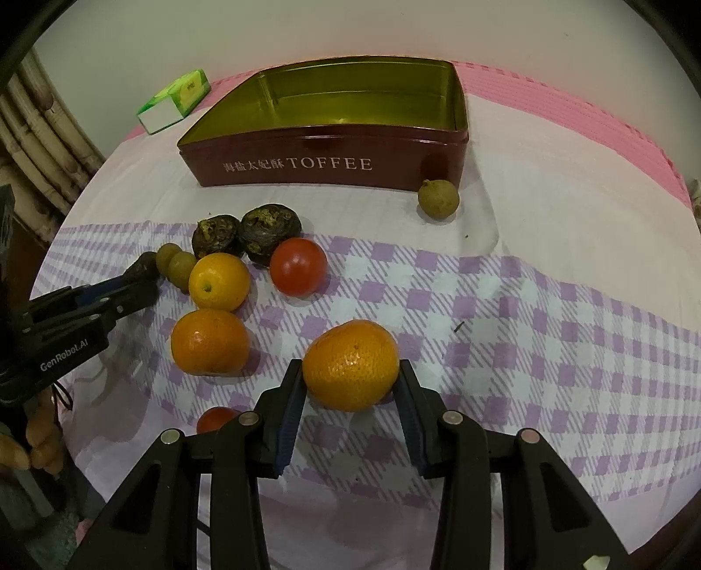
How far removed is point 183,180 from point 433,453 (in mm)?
310

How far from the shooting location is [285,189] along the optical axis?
0.632ft

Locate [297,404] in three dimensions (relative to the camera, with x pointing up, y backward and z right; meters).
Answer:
(-0.039, -0.095, -0.019)

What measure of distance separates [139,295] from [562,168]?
369 millimetres

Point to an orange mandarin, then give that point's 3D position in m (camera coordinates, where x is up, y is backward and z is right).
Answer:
(351,365), at (-0.024, -0.097, 0.001)

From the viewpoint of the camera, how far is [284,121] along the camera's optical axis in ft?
0.80

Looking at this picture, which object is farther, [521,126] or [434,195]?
[521,126]

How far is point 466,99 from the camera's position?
0.748 ft

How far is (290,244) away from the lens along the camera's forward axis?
13.6 centimetres

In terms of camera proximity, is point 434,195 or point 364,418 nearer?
point 364,418

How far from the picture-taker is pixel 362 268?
0.507ft

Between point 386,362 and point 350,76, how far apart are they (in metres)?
0.31

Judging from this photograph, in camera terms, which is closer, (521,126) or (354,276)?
(354,276)

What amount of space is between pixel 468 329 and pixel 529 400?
50 millimetres

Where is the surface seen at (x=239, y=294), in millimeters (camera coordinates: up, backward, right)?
(2, -136, -59)

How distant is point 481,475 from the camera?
0.169 ft

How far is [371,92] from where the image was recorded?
251mm

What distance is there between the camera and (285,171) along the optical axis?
18.4cm
